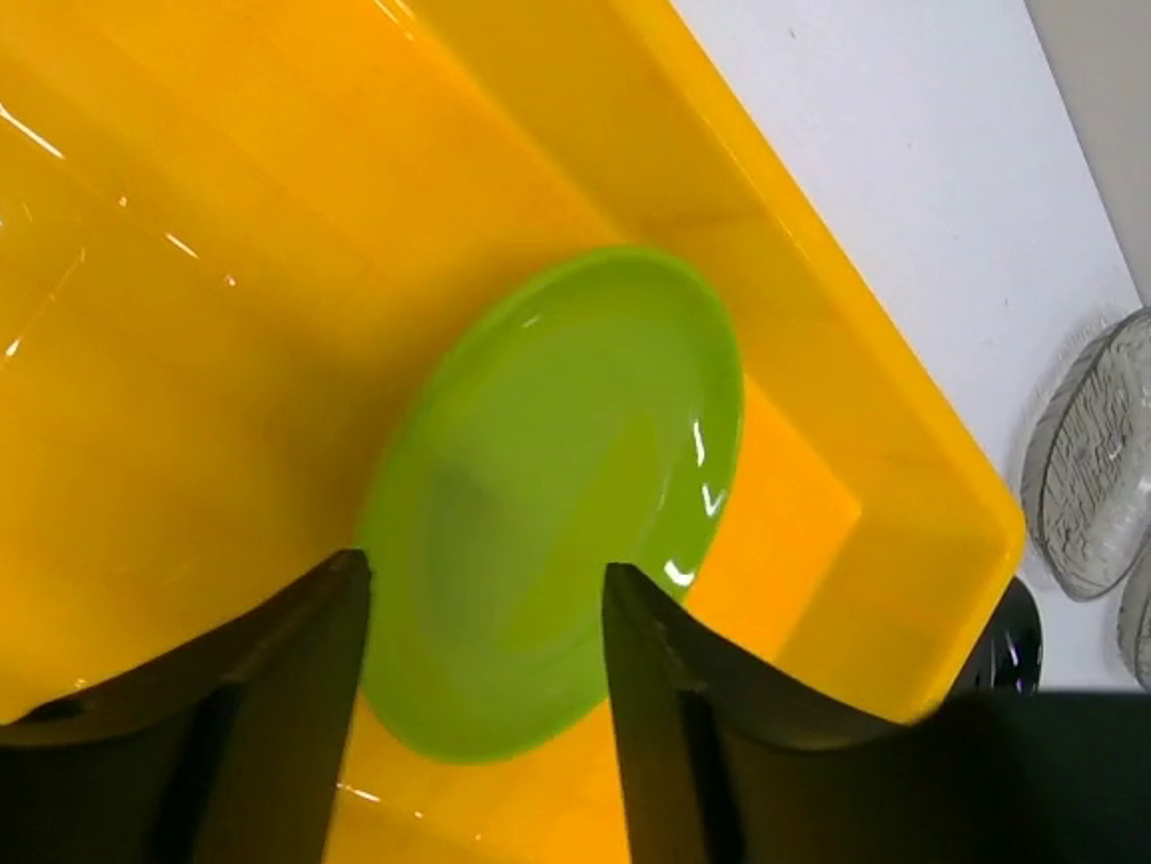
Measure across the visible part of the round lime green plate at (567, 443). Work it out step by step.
Real size ~ 14.9 cm
Edges: (389, 729), (700, 279)
Apparent size = sqrt((700 - 389)**2 + (729 - 279)**2) = 547 px
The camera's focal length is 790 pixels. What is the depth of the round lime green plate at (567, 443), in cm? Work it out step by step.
Distance = focal length * real size / apparent size = 790 * 14.9 / 547 = 21.5 cm
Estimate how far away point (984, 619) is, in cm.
28.1
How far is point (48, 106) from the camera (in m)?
0.16
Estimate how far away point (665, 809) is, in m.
0.09
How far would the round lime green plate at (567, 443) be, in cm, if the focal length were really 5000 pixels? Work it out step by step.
Distance = focal length * real size / apparent size = 5000 * 14.9 / 547 = 136.2 cm
